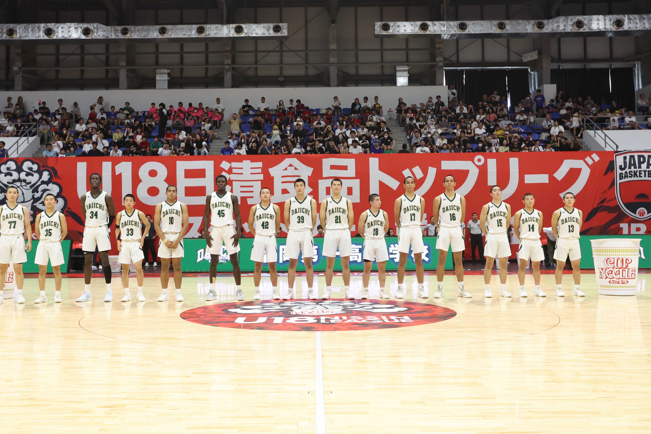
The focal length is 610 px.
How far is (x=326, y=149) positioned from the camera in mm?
20493

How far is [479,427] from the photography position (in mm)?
3974

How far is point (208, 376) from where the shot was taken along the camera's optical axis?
5284mm

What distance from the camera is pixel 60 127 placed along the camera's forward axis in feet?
78.5

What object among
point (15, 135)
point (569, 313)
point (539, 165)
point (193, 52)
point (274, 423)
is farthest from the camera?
point (193, 52)

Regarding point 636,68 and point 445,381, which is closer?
point 445,381

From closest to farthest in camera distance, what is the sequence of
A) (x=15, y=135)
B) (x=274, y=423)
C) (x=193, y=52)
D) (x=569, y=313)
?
1. (x=274, y=423)
2. (x=569, y=313)
3. (x=15, y=135)
4. (x=193, y=52)

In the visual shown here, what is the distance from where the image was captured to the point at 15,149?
22.0 m

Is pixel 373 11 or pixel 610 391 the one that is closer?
pixel 610 391

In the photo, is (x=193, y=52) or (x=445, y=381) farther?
(x=193, y=52)

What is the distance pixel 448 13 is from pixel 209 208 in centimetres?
2206

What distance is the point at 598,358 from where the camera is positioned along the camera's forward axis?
235 inches

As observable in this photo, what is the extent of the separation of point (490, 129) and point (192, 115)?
11.9 m

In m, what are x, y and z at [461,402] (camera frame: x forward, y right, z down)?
(4.51, 0.99, 1.35)

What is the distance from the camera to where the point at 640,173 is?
16786mm

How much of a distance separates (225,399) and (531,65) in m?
28.3

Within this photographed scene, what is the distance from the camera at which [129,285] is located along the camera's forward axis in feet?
44.3

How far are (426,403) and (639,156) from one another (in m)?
14.9

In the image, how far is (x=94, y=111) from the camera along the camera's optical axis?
81.6 feet

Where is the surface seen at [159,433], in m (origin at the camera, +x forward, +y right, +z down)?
(3.83, -1.05, 1.37)

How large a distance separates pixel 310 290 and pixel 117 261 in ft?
24.1

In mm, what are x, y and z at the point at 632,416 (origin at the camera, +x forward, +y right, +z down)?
(4188, 2047, 1333)

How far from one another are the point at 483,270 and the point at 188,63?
2006cm
